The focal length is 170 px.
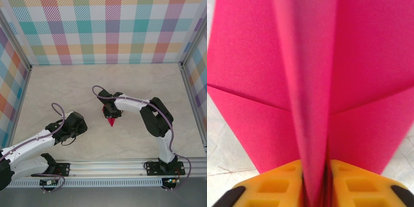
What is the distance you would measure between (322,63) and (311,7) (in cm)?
2.3

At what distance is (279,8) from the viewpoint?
0.237 feet

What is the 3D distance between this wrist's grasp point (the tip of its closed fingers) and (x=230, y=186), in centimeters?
5.4

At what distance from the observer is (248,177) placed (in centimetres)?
9.8

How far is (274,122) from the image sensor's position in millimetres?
86

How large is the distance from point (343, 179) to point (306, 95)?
3.9 centimetres

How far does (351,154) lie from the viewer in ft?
0.287

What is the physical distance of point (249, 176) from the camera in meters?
0.098

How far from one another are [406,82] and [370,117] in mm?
23

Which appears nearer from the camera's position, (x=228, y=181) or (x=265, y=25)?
(x=265, y=25)

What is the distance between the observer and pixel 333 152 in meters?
0.088

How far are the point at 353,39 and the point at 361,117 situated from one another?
0.120ft

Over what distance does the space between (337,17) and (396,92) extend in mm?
43

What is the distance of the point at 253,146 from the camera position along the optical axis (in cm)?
9.1

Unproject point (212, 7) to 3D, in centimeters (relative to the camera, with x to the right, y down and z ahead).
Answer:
(-4.4, -4.2, 7.5)

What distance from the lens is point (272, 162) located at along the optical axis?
0.303ft

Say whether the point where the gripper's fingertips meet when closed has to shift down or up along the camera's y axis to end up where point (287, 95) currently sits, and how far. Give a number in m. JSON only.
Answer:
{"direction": "up", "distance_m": 0.039}

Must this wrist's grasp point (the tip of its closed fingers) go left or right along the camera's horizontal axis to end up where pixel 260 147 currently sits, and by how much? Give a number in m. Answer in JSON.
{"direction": "left", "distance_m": 0.030}

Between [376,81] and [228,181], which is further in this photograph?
[228,181]

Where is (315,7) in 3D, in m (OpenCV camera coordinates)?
(0.002, -0.040, 0.070)

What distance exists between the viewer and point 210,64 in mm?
82

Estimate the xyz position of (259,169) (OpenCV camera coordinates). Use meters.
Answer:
(-0.029, 0.037, 0.095)

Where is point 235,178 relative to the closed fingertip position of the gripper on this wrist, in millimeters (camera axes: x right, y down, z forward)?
(-48, 9, 7)
